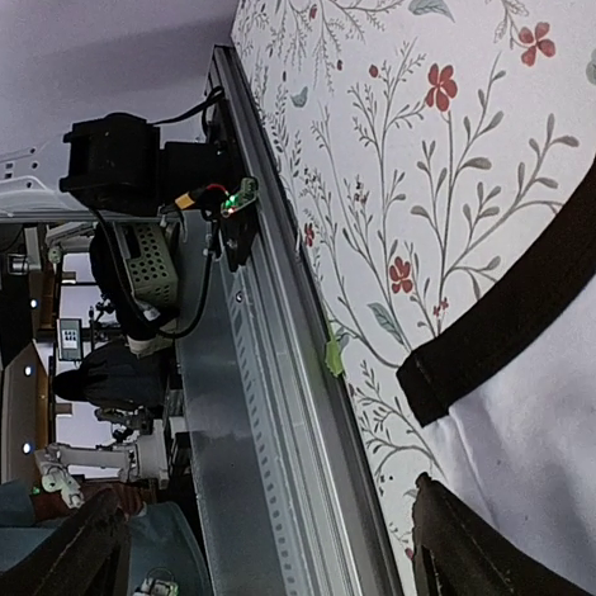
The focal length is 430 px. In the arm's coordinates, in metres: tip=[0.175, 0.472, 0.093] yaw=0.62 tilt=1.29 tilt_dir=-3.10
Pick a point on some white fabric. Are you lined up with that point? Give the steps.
White fabric: at (556, 447)
Going straight down, the gripper lands at: (499, 455)
Error right in the image ~ 0.023 m
Error up in the image ~ 0.006 m
Image right, in the arm's axes = (cos(yaw), sin(yaw)) = (cos(0.62), sin(0.62)) = (0.814, 0.581)
Image up, in the arm's axes = (-sin(yaw), cos(yaw)) = (-0.581, 0.814)
Move = error right * image right + error up * image up = 0.023 * (0.814, 0.581) + 0.006 * (-0.581, 0.814) = (0.015, 0.018) m
Target = tip + move = (0.175, 0.472) + (0.015, 0.018) = (0.190, 0.490) m
Length of the move = sqrt(0.015**2 + 0.018**2) = 0.023 m
Lined up (within 0.02 m)? 0.023 >= 0.02, so no
